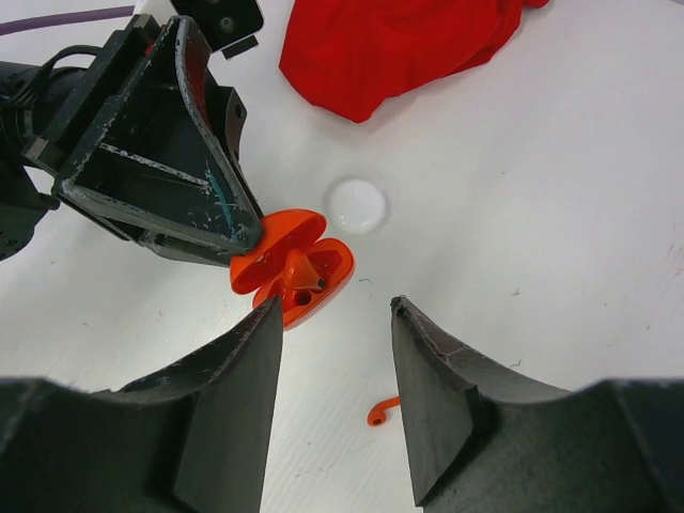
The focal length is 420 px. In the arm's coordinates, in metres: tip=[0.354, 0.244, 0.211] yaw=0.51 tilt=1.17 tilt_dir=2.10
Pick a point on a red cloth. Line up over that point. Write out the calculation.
Red cloth: at (355, 53)
Going straight down, the gripper lands at: (353, 346)
Gap right in the image ≈ 0.006 m
Gap up in the image ≈ 0.251 m
Image right, in the arm's axes = (cos(yaw), sin(yaw)) = (cos(0.51), sin(0.51)) = (0.873, 0.488)
Image up, in the arm's axes = (-sin(yaw), cos(yaw)) = (-0.488, 0.873)
Move = gap right * image right + gap up * image up = 0.006 * (0.873, 0.488) + 0.251 * (-0.488, 0.873) = (-0.117, 0.222) m
Goal = tip + move = (0.354, 0.244) + (-0.117, 0.222) = (0.237, 0.466) m
Length of the move = sqrt((-0.117)^2 + 0.222^2) = 0.251 m
Lined up before the move (within 0.02 m)? 0.251 >= 0.02, so no
